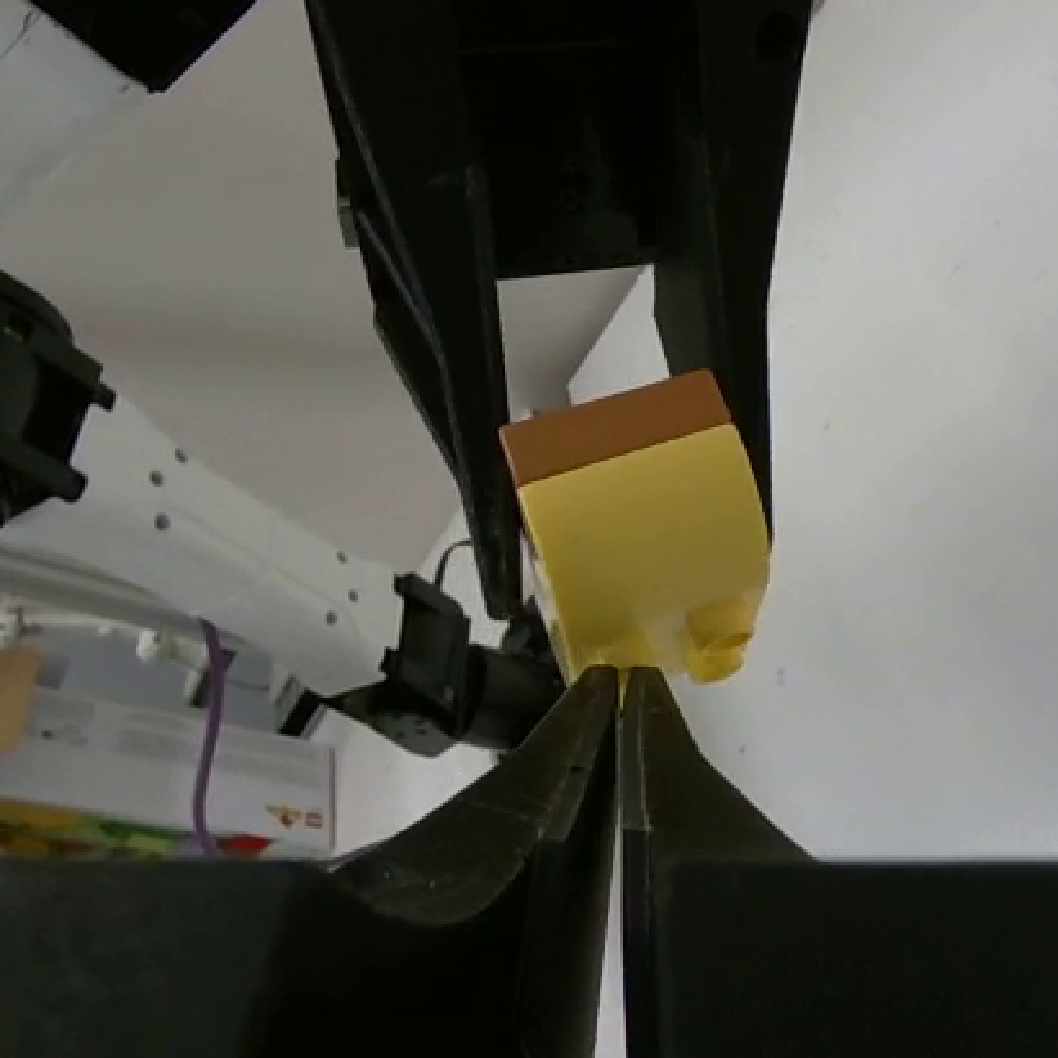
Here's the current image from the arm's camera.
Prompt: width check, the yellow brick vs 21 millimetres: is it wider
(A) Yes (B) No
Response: A

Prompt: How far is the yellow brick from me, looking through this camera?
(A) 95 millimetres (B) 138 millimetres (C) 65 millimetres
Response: B

